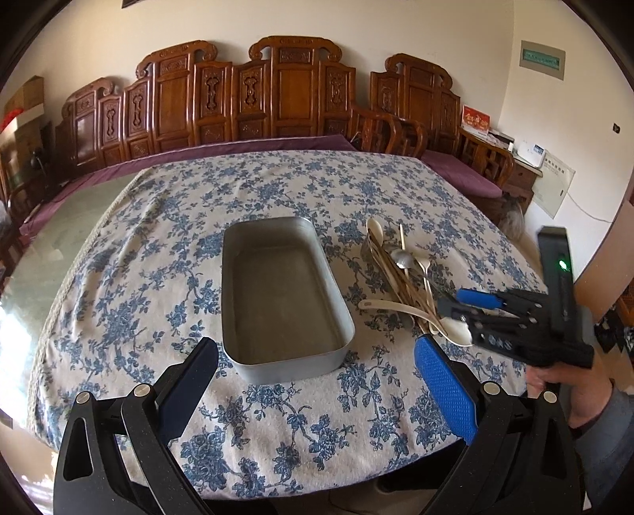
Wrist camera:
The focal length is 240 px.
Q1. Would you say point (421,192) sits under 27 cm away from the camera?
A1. Nope.

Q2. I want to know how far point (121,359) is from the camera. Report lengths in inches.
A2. Around 8.3 in.

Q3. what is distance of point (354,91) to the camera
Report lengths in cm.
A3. Around 113.5 cm.

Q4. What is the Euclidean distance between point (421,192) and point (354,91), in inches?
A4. Around 39.7 in.

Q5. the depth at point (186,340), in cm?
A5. Around 24.7 cm.

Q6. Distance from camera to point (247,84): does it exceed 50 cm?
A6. Yep.

